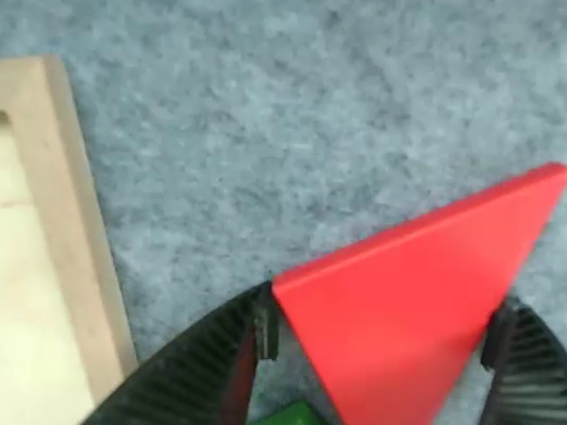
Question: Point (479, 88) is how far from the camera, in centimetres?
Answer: roughly 9.6 centimetres

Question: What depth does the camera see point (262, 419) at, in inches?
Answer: roughly 5.1 inches

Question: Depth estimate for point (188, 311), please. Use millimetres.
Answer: roughly 121 millimetres

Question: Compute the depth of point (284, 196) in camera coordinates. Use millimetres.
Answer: roughly 108 millimetres

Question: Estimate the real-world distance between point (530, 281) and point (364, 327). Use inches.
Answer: roughly 1.6 inches

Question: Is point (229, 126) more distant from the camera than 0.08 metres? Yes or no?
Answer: yes

